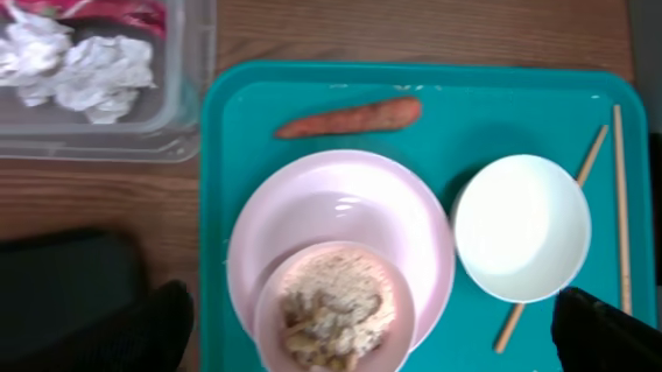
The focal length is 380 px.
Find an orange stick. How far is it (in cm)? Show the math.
Position in the image: (351, 118)
Edge pixels: (276, 131), (421, 110)
Apparent span = √((421 - 276)² + (131 - 110)²) = 147 px
True span ≈ 12.3 cm
Distance = focal length · true span / apparent span = 380 · 12.3 / 147 = 31.8 cm
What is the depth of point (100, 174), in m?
0.303
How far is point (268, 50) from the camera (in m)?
0.330
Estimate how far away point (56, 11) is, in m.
0.271
